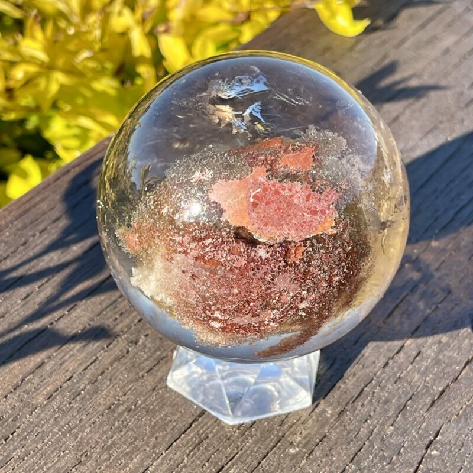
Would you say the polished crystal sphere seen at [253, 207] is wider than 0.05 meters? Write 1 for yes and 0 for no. 1
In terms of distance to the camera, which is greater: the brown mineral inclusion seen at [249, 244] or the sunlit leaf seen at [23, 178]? The sunlit leaf
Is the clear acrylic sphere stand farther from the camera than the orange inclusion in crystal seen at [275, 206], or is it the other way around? The clear acrylic sphere stand
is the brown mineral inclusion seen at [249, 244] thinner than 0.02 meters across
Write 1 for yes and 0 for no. 0
